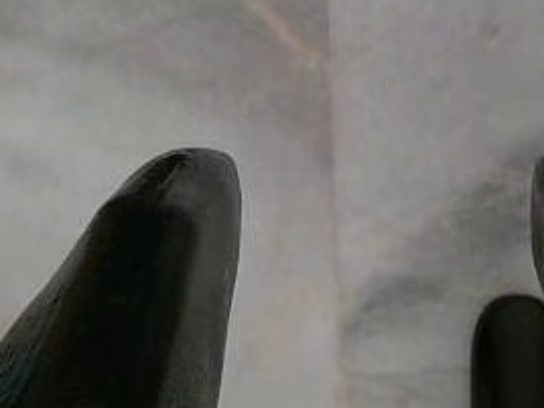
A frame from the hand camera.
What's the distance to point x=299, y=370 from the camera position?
67.7 centimeters.
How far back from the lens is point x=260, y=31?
That's 67.9 centimeters.
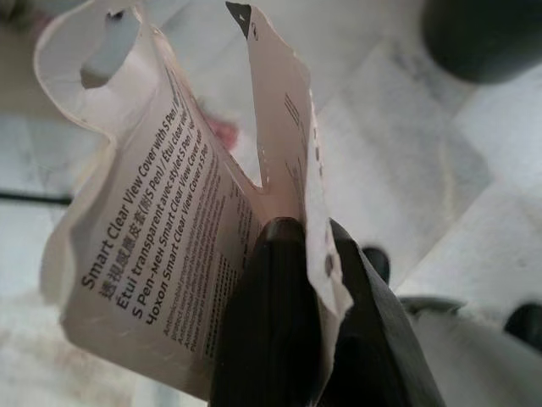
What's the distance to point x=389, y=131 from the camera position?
64.5 centimeters.
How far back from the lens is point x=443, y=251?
That's 61.3 centimeters.
